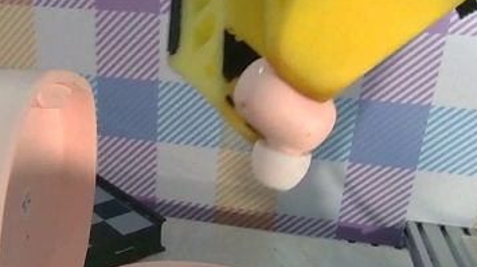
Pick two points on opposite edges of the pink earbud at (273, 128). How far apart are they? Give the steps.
Real size ≈ 1.7 cm
Endpoints: (234, 103), (310, 151)
Size in the image = √((310 − 234)² + (151 − 103)²) = 90 px
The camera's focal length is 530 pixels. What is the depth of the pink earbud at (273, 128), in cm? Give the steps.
Distance = focal length × real size ÷ size in the image = 530 × 1.7 ÷ 90 = 10.0 cm
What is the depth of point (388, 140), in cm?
68.5
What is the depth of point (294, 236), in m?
0.669
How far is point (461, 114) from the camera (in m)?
0.655
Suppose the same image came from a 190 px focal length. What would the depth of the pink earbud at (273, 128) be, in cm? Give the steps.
Distance = focal length × real size ÷ size in the image = 190 × 1.7 ÷ 90 = 3.6 cm
